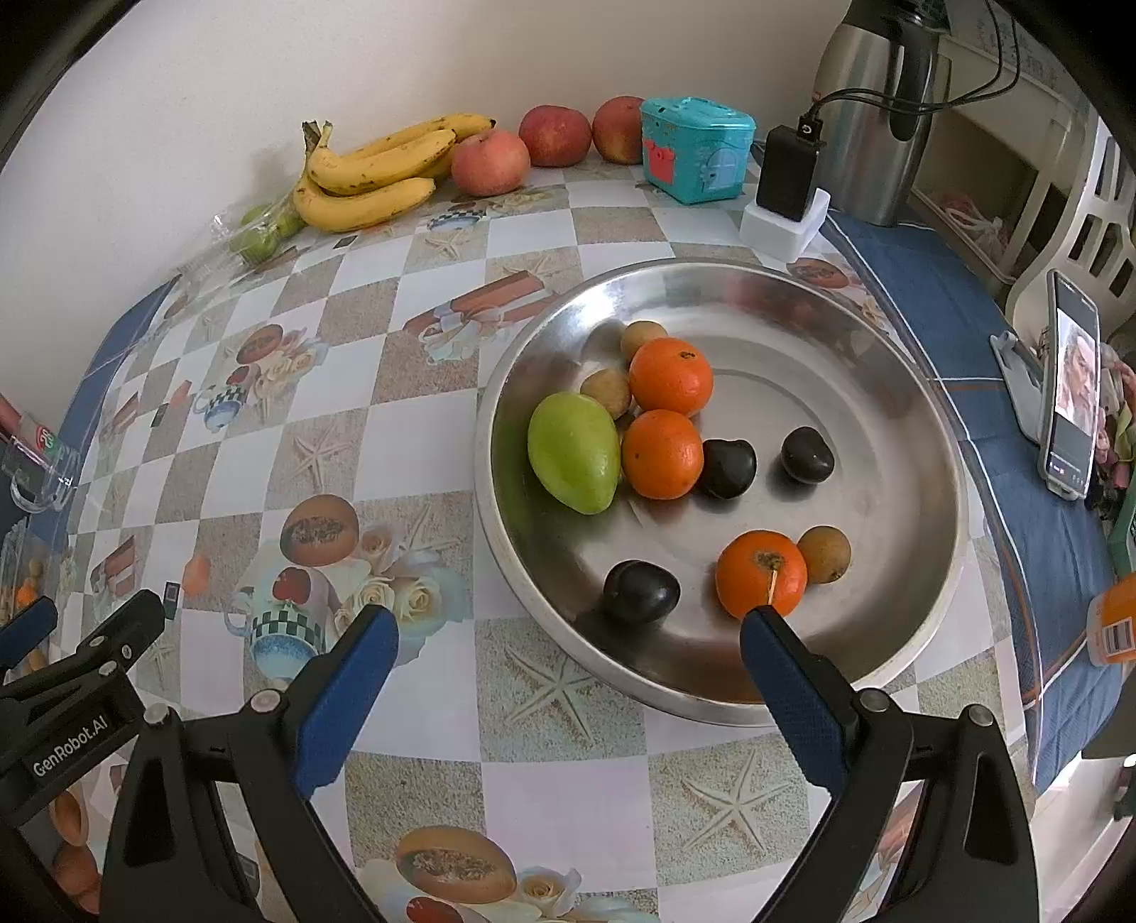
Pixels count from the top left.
the green mango at pixel 574,440, width
Use cm. Tell me briefly.
3.8 cm wide.

Between the teal box and the green mango at pixel 574,440, which is further from where the shot was taken? Tell me briefly.
The teal box, by depth.

